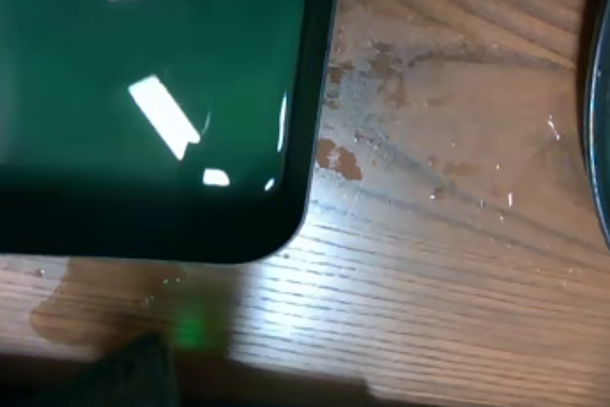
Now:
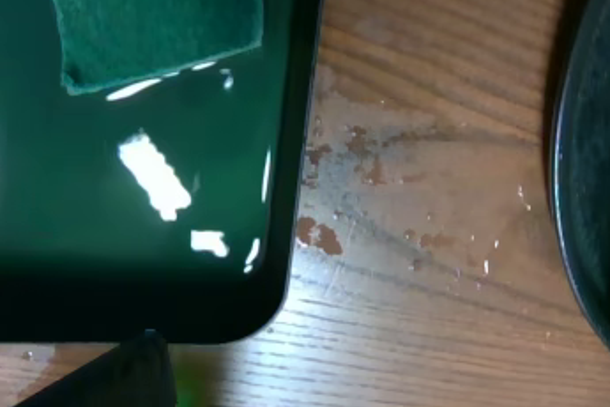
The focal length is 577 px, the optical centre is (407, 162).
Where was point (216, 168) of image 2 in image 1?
[232, 81]
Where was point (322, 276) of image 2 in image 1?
[341, 202]
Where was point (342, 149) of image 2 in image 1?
[365, 67]
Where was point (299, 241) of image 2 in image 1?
[318, 164]
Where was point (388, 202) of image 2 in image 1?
[411, 126]
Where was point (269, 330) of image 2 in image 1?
[285, 255]
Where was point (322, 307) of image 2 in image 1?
[340, 234]
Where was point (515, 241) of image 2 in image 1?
[541, 172]
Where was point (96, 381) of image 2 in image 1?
on the gripper
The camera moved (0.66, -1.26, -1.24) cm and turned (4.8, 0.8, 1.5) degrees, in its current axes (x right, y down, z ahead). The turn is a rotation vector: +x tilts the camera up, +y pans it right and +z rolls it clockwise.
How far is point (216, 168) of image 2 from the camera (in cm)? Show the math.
In image 1: (232, 81)
Lens distortion: small
Corrected for the turn = (232, 81) rotated by (-4.8, -0.8, -1.5) degrees = (223, 134)
Parallax in y = 134 - 168 = -34 px
Pixels from centre = 134 - 162 = -28 px
Depth = (focal length × move down - pixels from centre × move ahead) / parallax = (577 × (-1.26) - (-28) × (-1.24)) / (-34) = (-727.02 - 34.72) / (-34) = -761.74 / (-34) = 22.4 cm
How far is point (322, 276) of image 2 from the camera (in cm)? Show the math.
In image 1: (341, 202)
Lens distortion: small
Corrected for the turn = (341, 202) rotated by (-4.8, -0.8, -1.5) degrees = (334, 253)
Parallax in y = 253 - 276 = -23 px
Pixels from centre = 253 - 162 = 91 px
Depth = (focal length × move down - pixels from centre × move ahead) / parallax = (577 × (-1.26) - 91 × (-1.24)) / (-23) = (-727.02 - (-112.84)) / (-23) = -614.18 / (-23) = 26.7 cm
